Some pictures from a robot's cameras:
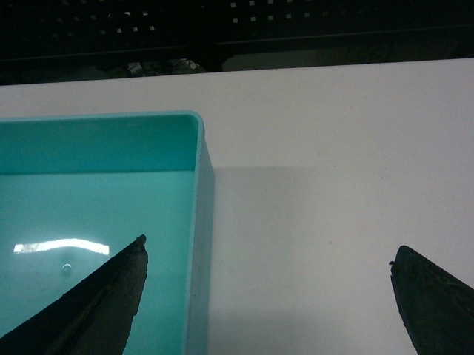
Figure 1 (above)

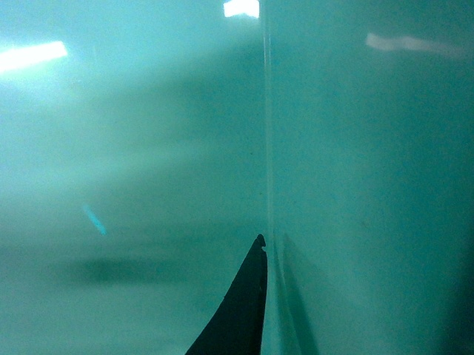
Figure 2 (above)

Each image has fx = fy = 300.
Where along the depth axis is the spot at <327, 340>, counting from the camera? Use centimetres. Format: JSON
{"estimate_cm": 7.9}
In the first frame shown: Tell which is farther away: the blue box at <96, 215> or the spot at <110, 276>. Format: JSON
{"estimate": "blue box at <96, 215>"}
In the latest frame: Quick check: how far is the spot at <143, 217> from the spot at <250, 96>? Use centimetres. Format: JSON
{"estimate_cm": 6.1}
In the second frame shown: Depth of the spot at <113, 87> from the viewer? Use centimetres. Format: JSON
{"estimate_cm": 10.0}
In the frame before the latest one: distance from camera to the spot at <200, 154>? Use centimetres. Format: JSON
{"estimate_cm": 21.9}
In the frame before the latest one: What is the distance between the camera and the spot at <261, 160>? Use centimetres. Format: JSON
{"estimate_cm": 32.7}
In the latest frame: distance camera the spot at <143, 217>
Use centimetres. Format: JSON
{"estimate_cm": 11.5}
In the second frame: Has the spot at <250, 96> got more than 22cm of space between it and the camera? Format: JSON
{"estimate": false}
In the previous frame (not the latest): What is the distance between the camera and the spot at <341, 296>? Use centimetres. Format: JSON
{"estimate_cm": 26.8}
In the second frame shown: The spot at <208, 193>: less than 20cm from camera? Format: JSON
{"estimate": true}
